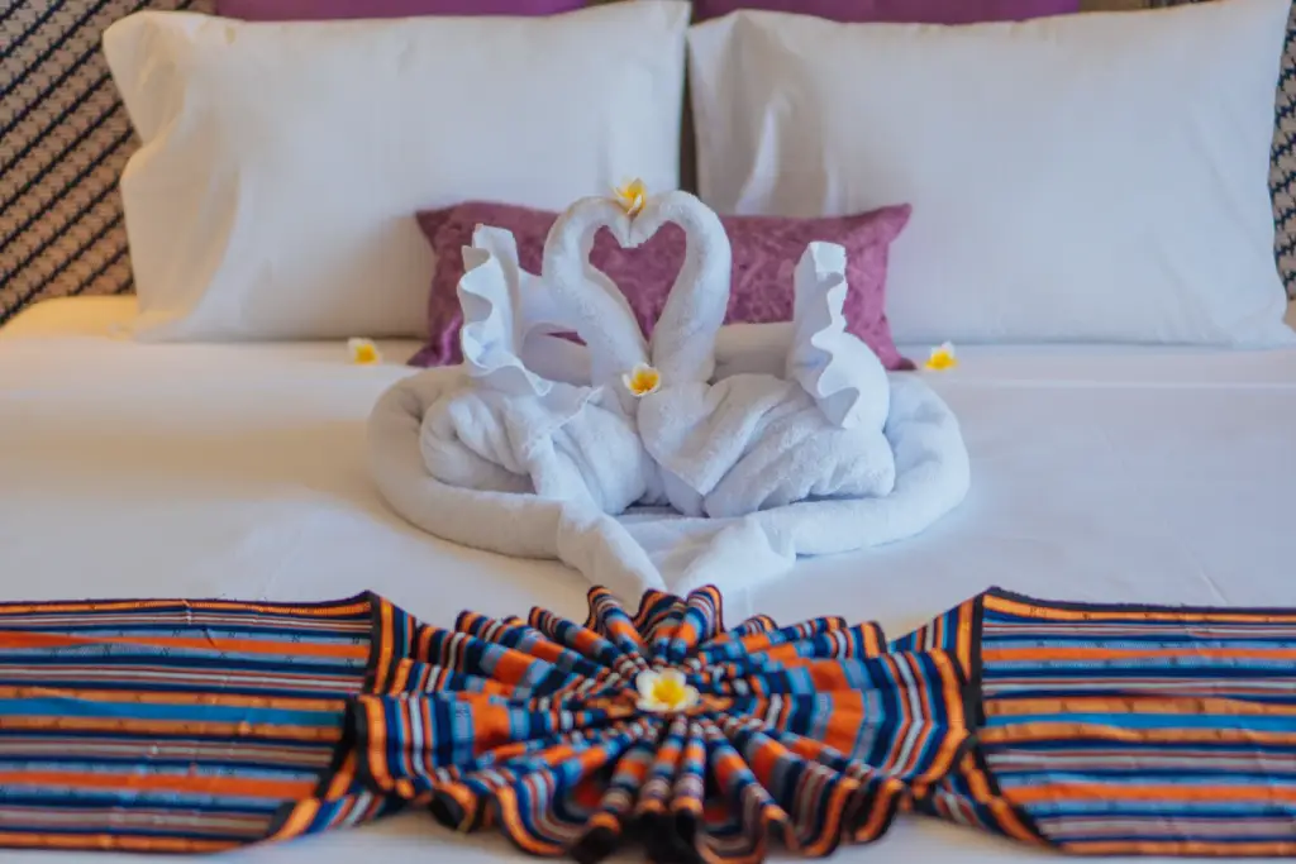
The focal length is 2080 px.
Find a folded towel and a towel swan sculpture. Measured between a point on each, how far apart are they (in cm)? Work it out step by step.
Folded towel: at (663, 529), depth ≈ 204.1 cm
Towel swan sculpture: at (658, 419), depth ≈ 210.6 cm
Difference across the image ≈ 10.8 cm
Depth difference = 210.6 - 204.1 = 6.5 cm
Straight-line distance = √(difference across the image² + depth difference²) = √(10.8² + 6.5²) = 12.6 cm
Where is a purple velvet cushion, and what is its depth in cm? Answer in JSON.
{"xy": [663, 261], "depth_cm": 247.9}
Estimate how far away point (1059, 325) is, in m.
2.62
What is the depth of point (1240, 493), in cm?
212.7
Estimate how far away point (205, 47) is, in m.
2.65
